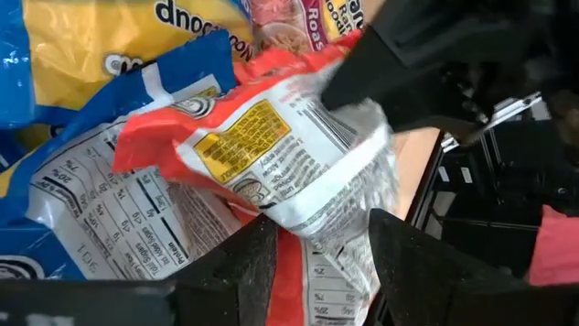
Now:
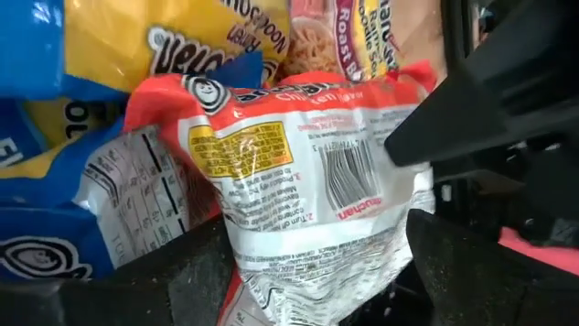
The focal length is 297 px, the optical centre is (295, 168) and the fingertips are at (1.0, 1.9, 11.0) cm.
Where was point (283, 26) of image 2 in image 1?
[244, 34]
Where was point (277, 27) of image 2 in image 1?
[239, 37]
